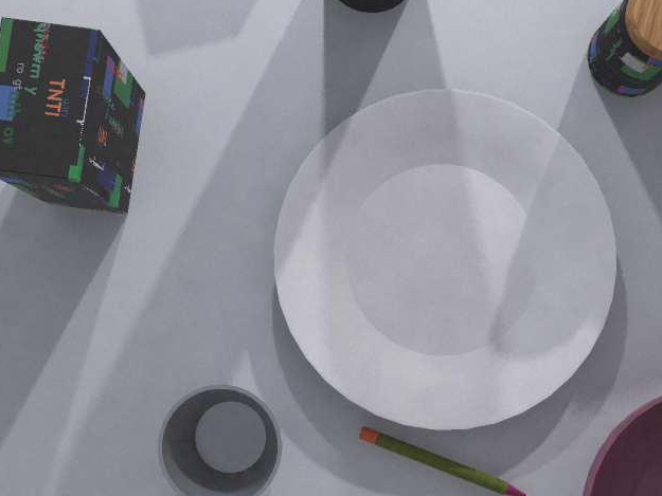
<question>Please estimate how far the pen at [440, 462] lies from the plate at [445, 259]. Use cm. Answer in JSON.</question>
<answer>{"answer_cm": 15.5}</answer>
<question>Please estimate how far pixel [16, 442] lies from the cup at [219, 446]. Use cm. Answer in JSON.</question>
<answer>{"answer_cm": 15.6}</answer>
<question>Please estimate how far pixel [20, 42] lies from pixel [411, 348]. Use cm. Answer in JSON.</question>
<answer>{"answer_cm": 35.9}</answer>
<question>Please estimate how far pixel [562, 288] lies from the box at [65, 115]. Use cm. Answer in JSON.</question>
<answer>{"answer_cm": 39.0}</answer>
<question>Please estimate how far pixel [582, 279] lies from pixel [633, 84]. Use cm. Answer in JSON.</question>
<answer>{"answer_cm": 15.2}</answer>
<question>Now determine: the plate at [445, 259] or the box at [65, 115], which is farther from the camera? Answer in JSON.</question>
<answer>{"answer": "plate"}</answer>
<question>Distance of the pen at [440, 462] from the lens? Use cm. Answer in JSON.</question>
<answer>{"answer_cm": 77.9}</answer>
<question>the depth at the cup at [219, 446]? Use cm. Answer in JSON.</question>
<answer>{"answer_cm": 78.5}</answer>
